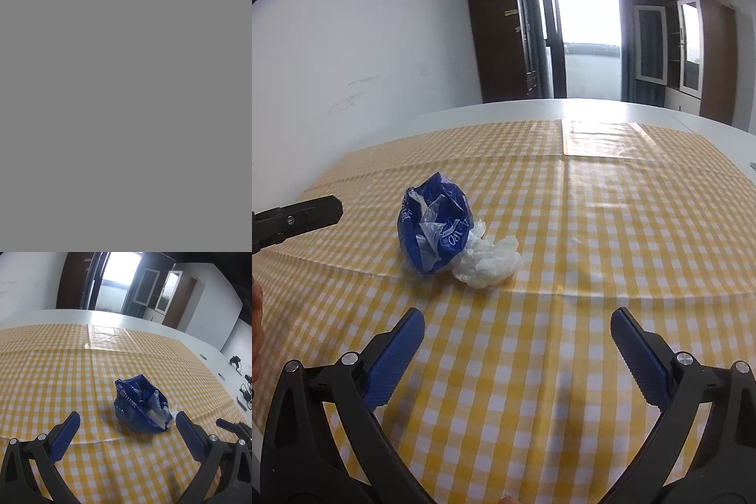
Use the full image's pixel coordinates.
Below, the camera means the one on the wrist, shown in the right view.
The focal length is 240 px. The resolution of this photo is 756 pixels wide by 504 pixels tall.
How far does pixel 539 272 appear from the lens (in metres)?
0.20

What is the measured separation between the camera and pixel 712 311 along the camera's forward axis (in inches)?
5.44

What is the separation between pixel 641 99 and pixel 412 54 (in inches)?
102.59

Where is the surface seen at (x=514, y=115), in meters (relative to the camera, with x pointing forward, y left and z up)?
(0.599, -0.026, 0.387)

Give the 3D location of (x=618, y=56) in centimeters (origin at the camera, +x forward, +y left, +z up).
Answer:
(201.2, -142.5, 252.5)

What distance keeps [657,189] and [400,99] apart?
1254mm

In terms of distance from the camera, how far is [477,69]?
5.615 feet

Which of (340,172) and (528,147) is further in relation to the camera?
(340,172)

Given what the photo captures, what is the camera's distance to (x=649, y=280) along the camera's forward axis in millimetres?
176

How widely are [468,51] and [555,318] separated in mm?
2248

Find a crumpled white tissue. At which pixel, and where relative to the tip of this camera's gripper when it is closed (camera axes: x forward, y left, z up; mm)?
[486, 262], offset (51, 22, 26)

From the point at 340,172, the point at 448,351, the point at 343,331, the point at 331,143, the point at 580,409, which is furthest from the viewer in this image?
the point at 331,143

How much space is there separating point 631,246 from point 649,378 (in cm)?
16.3

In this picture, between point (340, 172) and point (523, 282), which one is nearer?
point (523, 282)

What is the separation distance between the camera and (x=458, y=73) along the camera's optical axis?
144.2 cm

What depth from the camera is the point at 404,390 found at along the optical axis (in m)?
0.14

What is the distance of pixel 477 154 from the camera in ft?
1.35

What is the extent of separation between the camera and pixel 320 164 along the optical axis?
0.64m
